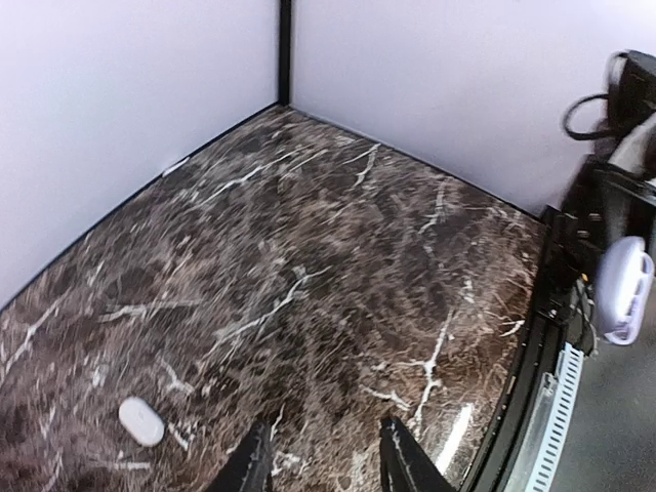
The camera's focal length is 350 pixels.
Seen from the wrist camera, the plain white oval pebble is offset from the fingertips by 21.9 centimeters to the left.
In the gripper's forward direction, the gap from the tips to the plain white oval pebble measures 17.0 centimeters.
